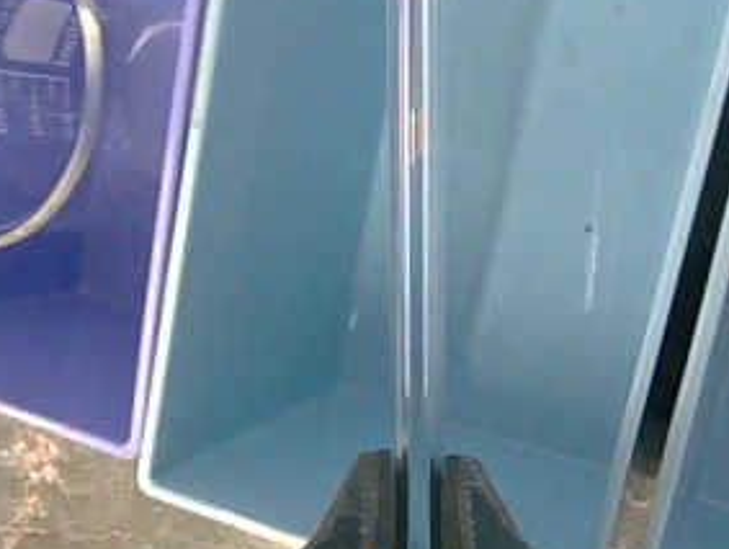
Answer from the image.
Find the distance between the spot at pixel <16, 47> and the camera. It's 20.8 centimeters away.
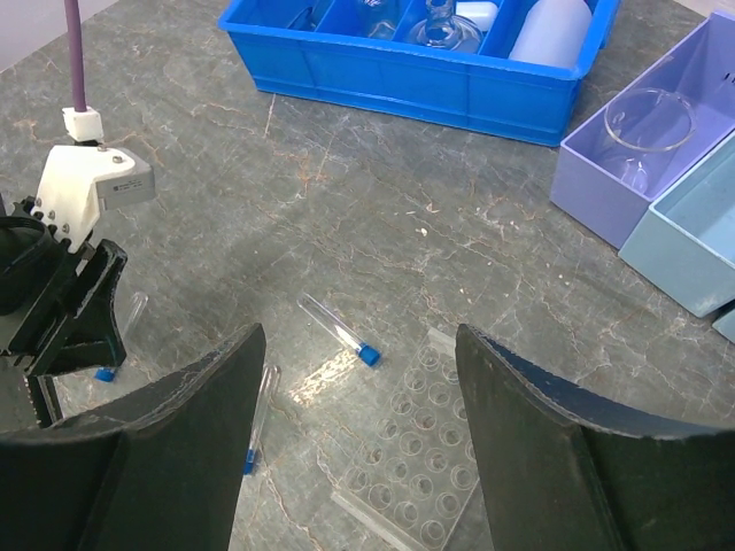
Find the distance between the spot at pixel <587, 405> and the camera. It's 8.2 centimeters away.
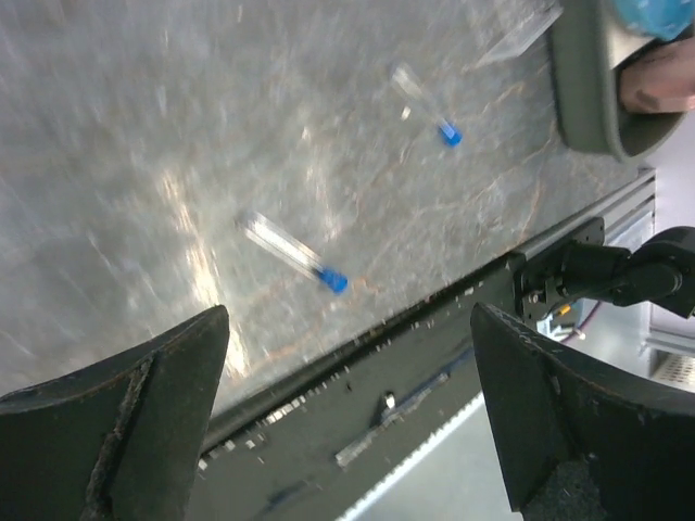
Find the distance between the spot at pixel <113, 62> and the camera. It's 19.8 centimeters away.
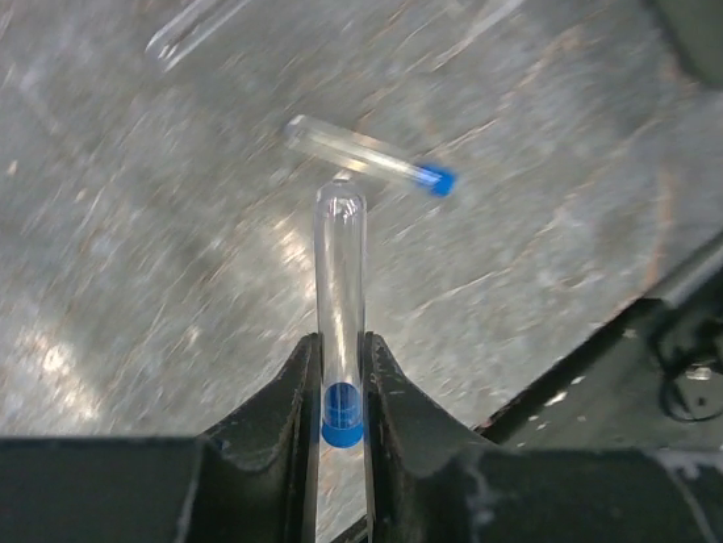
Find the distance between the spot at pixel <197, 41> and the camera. It's 22.2 centimeters away.
